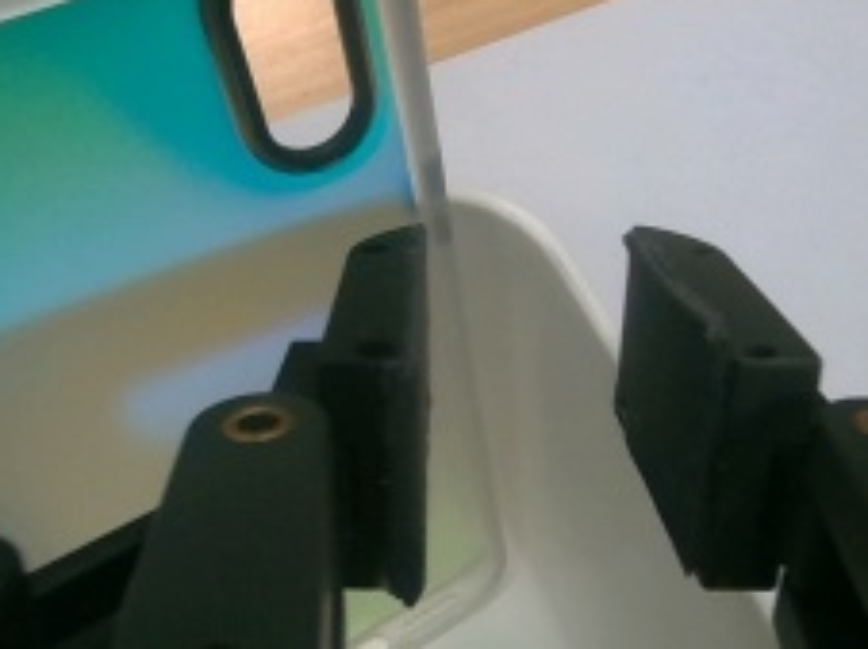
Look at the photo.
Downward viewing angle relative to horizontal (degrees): 62
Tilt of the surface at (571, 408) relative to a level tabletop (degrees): 86
